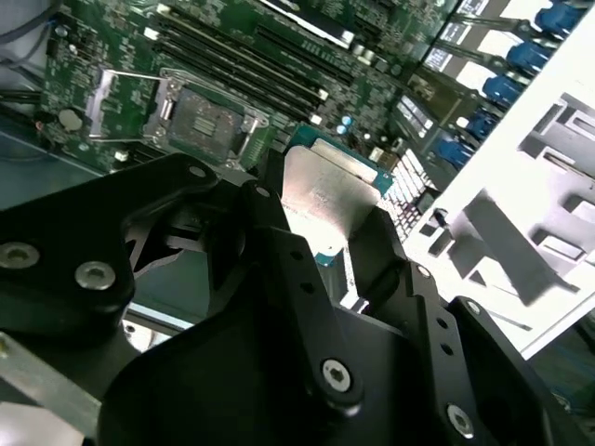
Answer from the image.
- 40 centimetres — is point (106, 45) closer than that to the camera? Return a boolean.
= true
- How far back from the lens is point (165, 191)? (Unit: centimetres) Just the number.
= 9.6
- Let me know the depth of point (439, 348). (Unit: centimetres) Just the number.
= 8.4
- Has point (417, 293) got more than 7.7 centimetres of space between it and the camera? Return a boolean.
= true
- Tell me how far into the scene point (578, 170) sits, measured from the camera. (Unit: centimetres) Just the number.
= 36.5
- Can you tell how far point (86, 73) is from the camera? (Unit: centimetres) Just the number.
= 32.1
